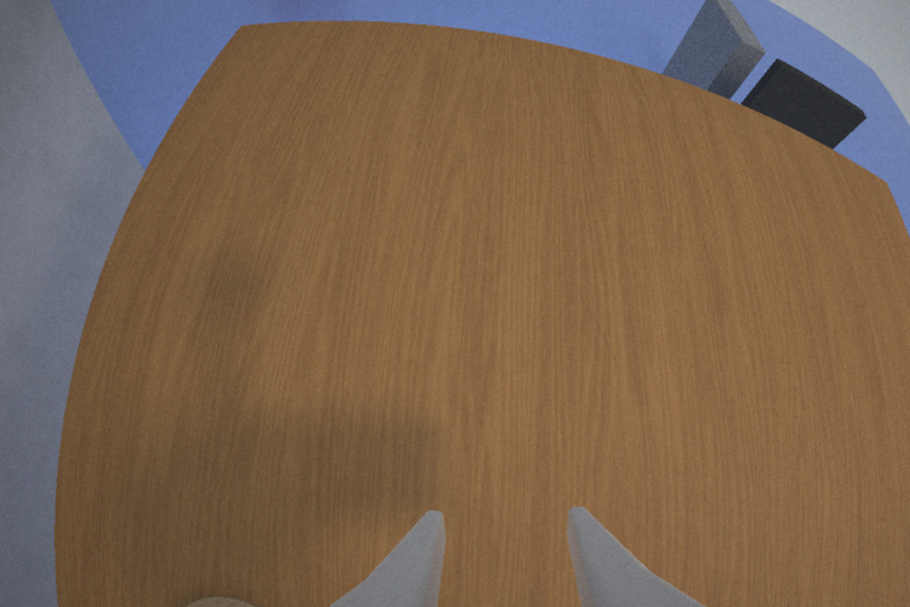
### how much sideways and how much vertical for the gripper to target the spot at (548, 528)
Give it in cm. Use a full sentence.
The in-plane displacement between the gripper axis and the spot at (548, 528) amounts to 2.3cm right and 6.4cm down.

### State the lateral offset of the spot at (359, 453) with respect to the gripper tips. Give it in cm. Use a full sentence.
Lining my fingers up with the spot at (359, 453) takes a sideways move of 7.4cm left.

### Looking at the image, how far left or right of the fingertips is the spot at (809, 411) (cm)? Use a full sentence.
Compared with the fingertips, the spot at (809, 411) sits off to the side by 23.4cm right.

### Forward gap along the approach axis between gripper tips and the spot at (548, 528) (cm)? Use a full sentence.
Looking down the gripper's axis, the fingertips are behind the spot at (548, 528) by 7.3cm.

